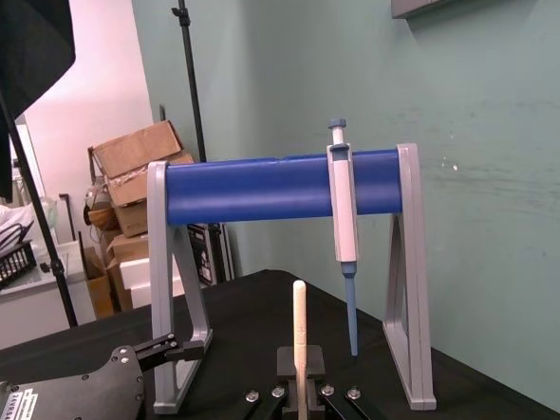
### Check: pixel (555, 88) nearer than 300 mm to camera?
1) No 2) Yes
1

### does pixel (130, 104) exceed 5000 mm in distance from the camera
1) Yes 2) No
2

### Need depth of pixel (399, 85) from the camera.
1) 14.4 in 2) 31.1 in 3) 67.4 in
2

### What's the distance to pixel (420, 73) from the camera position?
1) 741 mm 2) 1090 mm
1

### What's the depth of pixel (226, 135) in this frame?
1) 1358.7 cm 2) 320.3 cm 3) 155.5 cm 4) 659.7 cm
3

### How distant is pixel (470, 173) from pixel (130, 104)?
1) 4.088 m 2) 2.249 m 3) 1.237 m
2

